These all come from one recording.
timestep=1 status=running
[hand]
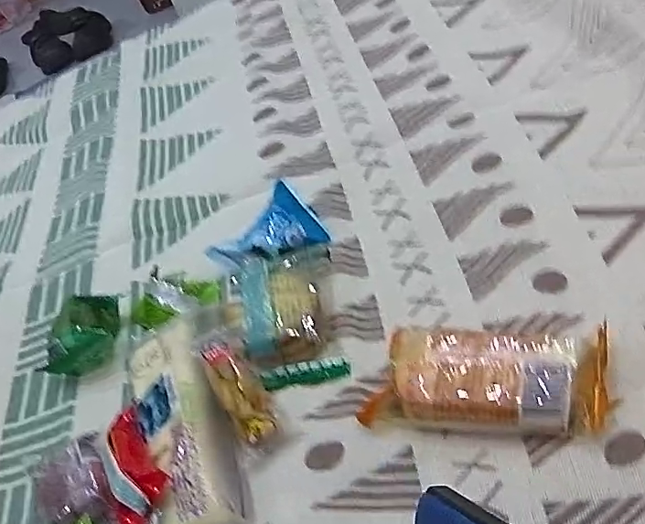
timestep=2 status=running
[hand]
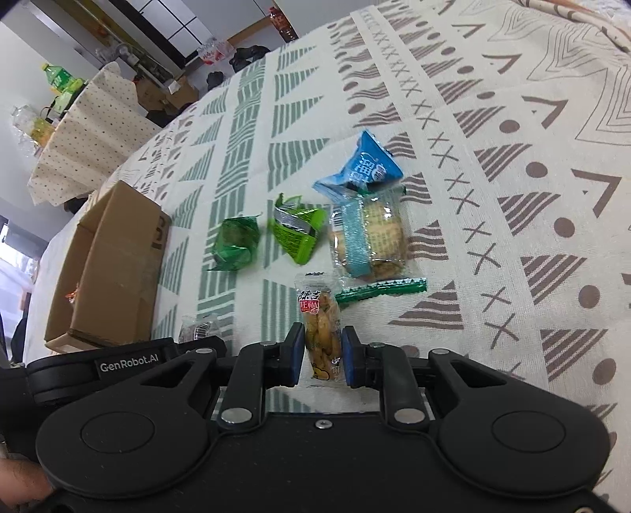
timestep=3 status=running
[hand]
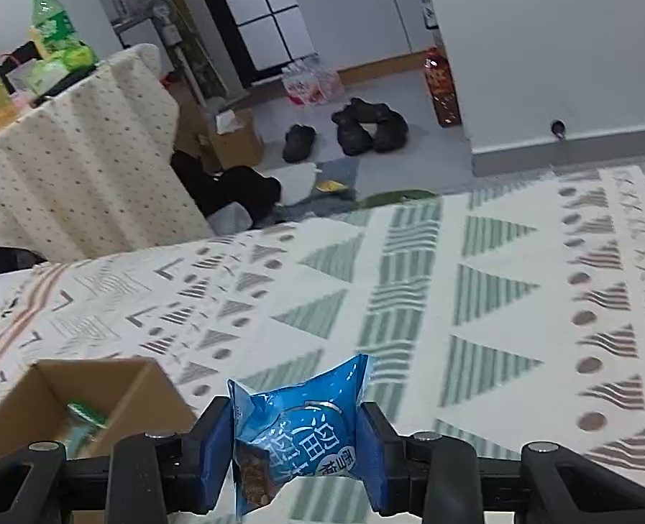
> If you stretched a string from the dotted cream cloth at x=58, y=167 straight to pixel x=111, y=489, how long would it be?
95.1 centimetres
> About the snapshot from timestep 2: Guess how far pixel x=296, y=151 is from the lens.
28.3 centimetres
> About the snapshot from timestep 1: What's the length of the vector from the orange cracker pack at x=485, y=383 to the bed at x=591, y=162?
15.7 centimetres
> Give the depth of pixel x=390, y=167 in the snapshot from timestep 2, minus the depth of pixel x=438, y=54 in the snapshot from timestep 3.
-152.8 centimetres
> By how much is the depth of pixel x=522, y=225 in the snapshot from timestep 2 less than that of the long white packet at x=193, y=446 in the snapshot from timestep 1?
11.8 centimetres
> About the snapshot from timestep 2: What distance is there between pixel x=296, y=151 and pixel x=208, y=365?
24.6 centimetres
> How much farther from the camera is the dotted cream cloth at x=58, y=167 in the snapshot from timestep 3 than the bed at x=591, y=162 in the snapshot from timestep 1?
53.7 centimetres
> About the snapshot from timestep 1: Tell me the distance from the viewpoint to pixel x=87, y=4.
223.4 centimetres
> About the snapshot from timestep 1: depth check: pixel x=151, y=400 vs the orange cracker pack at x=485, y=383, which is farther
pixel x=151, y=400
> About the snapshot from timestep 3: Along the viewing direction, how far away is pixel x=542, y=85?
133.2 centimetres
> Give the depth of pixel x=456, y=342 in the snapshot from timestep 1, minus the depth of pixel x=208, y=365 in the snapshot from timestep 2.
19.5 centimetres
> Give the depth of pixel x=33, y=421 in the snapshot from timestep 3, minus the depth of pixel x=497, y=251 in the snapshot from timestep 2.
23.5 centimetres
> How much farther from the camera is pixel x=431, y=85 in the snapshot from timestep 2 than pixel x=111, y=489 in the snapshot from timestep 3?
16.4 centimetres
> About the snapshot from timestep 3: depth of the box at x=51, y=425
40.9 centimetres
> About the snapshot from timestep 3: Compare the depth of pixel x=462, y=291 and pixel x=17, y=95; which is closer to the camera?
pixel x=462, y=291
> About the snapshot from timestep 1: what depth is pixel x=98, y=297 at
36.8 centimetres
